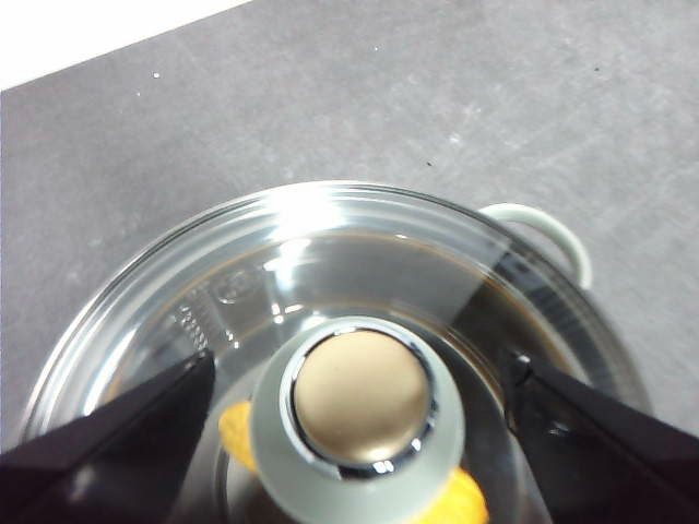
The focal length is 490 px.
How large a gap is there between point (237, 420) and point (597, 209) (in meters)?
0.343

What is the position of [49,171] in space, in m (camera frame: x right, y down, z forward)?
(-0.260, -0.077, 0.422)

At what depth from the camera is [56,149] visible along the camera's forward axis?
435 mm

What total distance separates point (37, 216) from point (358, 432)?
0.374 m

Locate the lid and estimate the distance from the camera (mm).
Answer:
(328, 283), 269 mm

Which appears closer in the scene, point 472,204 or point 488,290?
point 488,290

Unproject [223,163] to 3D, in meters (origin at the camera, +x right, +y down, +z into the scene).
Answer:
(-0.116, -0.087, 0.432)

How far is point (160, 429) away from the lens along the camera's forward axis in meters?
0.102

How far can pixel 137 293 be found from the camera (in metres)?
0.219

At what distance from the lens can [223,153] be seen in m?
0.437

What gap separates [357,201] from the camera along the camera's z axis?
0.815 feet

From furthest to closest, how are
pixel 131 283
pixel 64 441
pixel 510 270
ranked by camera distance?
pixel 510 270 > pixel 131 283 > pixel 64 441

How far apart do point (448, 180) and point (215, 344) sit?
0.854ft

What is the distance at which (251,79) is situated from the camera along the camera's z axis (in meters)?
0.488

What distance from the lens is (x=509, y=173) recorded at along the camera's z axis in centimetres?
43.9

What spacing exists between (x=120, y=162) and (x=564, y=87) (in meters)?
0.425

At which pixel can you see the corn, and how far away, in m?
(464, 504), 0.228 m

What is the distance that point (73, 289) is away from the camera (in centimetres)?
36.7

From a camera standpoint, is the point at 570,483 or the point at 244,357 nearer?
the point at 570,483
